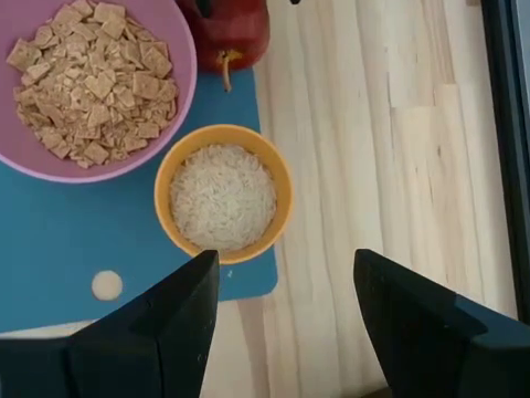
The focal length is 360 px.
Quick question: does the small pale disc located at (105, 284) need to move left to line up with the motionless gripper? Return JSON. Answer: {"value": false}
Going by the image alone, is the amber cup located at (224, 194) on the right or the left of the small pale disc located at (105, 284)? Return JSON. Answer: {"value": "right"}
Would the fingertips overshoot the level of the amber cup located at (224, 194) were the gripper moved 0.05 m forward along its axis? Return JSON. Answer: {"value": false}
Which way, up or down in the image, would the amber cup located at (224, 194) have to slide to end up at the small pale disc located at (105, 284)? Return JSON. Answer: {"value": "down"}
